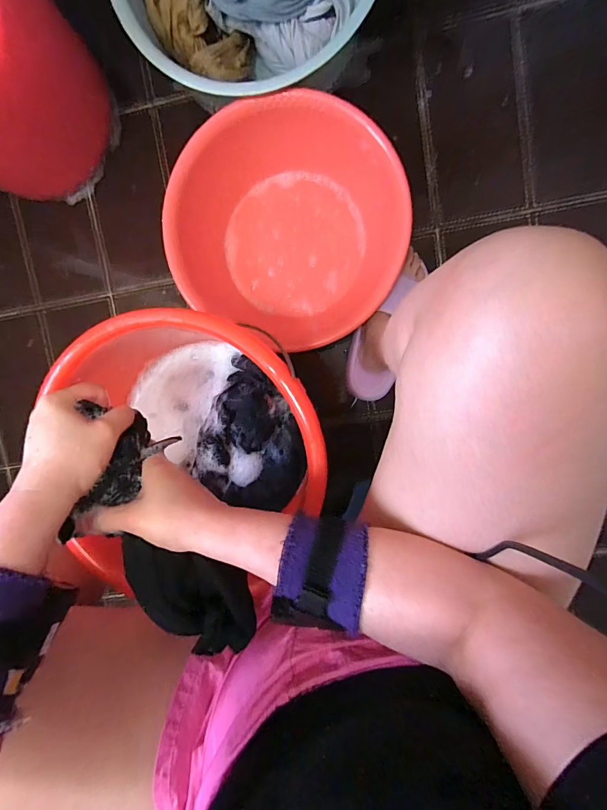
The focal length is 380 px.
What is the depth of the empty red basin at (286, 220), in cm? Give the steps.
Endpoints: (288, 90), (288, 352)
Real size ≈ 41.7 cm
Size in the image = 352 − 90 = 262 px
Distance = focal length × real size / size in the image = 380 × 41.7 / 262 = 60.5 cm
